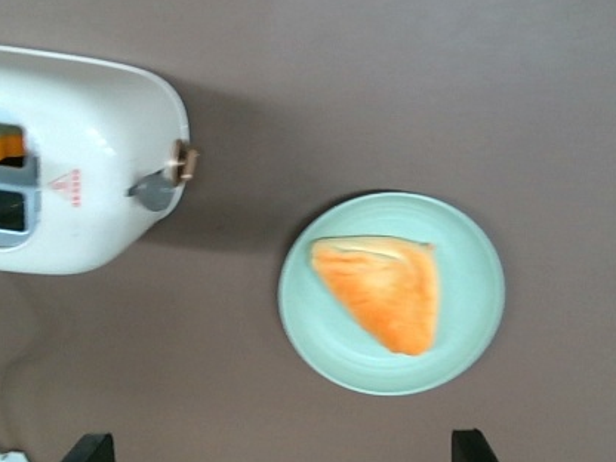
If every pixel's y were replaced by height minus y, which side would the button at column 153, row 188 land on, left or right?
Left
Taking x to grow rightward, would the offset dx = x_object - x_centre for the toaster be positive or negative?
Negative
